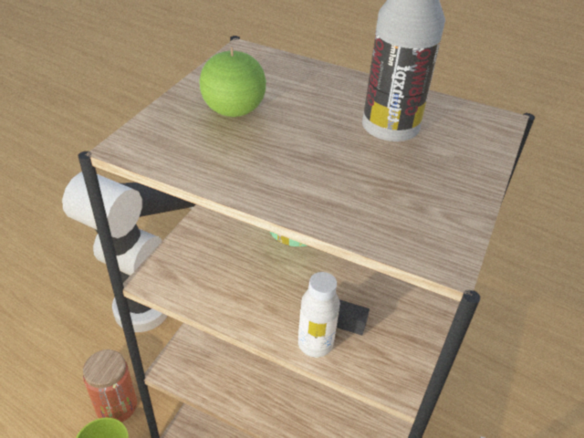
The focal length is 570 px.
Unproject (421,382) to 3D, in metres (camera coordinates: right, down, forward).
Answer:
(0.151, 0.192, 0.671)

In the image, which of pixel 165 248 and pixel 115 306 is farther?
pixel 115 306

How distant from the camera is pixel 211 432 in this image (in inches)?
42.07

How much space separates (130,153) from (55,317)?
787 mm

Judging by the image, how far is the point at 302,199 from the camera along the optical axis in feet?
1.868

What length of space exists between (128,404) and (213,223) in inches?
17.36

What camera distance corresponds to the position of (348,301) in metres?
0.755

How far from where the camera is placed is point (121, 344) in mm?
1214

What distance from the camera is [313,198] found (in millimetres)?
571

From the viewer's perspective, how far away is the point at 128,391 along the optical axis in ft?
3.435

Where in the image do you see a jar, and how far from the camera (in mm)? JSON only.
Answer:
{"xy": [109, 385], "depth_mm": 998}

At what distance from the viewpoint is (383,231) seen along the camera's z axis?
0.541 m

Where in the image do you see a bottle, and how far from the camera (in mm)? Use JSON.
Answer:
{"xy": [318, 316], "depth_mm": 637}

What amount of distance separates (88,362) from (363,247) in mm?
692

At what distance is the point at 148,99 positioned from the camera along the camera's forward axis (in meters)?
1.922

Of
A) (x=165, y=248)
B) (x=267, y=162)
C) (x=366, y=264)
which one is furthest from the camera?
(x=165, y=248)

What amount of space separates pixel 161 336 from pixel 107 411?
220 mm

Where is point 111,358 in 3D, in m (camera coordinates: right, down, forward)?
(-0.322, 0.249, 1.027)

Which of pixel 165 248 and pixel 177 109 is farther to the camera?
pixel 165 248
